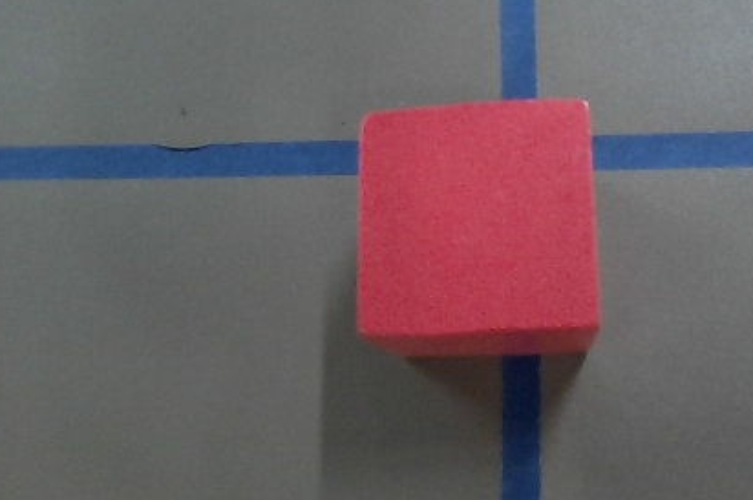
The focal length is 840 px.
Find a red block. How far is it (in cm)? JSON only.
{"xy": [479, 258], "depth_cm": 17.6}
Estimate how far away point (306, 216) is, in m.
0.232
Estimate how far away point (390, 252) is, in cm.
17.8
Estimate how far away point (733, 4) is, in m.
0.235
